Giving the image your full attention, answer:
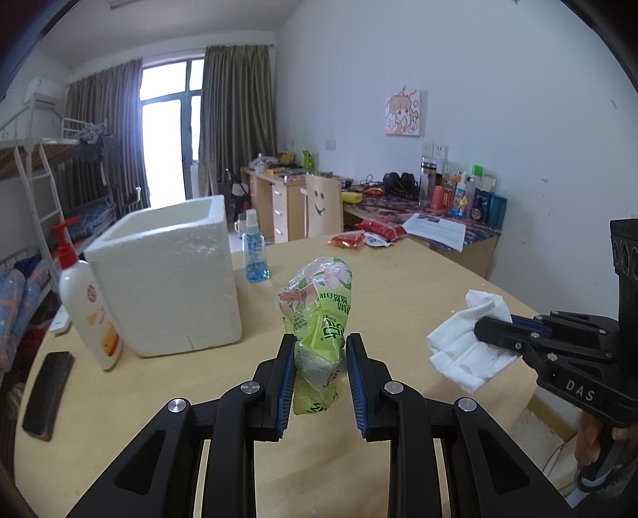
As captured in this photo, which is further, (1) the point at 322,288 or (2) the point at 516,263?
(2) the point at 516,263

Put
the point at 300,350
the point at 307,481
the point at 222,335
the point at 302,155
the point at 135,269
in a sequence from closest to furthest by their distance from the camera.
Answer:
the point at 300,350 < the point at 307,481 < the point at 135,269 < the point at 222,335 < the point at 302,155

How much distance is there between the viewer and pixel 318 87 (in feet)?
6.184

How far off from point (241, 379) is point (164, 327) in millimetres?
112

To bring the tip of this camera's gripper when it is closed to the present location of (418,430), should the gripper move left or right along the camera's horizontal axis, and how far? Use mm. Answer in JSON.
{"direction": "right", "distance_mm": 29}

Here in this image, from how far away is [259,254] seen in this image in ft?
1.386

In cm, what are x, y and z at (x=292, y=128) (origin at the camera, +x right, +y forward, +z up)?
(-35.2, 261.7, 183.9)

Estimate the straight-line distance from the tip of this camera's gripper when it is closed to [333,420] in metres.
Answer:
0.134

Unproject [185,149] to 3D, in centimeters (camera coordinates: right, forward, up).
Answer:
(-195.7, 280.3, 185.7)

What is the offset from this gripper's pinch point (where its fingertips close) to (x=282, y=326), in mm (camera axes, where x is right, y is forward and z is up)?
(-54, 207, -34)

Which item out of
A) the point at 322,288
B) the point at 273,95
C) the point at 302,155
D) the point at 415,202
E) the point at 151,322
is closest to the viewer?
the point at 322,288

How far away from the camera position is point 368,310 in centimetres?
37.2

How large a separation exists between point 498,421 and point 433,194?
106.1cm

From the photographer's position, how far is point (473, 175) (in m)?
0.914

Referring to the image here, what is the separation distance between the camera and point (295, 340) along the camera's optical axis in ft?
0.358

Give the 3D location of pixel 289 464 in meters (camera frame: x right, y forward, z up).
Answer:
(-0.028, 0.169, -0.165)

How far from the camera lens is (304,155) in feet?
7.628

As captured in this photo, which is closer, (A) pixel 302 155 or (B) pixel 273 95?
(A) pixel 302 155

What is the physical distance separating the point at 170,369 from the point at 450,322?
0.307 m

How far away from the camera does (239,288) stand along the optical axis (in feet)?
1.378

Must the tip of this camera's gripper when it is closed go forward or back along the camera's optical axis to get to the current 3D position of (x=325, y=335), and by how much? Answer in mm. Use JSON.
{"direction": "back", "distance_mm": 25}

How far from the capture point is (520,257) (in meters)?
0.824

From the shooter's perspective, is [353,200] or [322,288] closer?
[322,288]

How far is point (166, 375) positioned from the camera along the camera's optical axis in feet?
0.788

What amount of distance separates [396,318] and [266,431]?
12.48 inches

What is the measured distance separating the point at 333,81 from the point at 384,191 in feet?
4.437

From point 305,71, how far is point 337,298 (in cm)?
297.6
